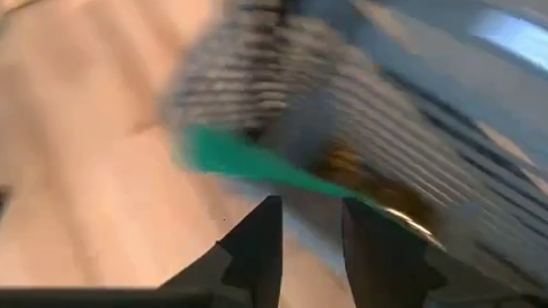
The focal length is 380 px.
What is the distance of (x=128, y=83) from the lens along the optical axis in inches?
14.93

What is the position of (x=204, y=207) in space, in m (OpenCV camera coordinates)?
(-0.060, 0.046, 0.326)

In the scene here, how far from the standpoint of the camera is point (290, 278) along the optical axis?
0.297 m

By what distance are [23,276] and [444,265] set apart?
361 mm

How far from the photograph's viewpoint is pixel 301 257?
0.991ft

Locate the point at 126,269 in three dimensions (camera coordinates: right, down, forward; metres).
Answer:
(-0.123, 0.096, 0.314)

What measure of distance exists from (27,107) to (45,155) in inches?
2.44

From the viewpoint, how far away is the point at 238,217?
1.046 ft

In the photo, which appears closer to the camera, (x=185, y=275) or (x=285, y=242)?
(x=185, y=275)

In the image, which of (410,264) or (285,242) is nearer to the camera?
(410,264)

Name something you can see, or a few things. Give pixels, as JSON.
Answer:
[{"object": "green strip", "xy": [256, 163]}]

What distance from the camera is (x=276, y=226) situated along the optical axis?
3.43 inches

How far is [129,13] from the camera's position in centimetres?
41.3

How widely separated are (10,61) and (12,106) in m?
0.058

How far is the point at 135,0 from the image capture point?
16.48 inches

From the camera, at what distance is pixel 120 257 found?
317mm

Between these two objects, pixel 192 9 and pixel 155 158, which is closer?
pixel 155 158

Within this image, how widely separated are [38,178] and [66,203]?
4.1 centimetres
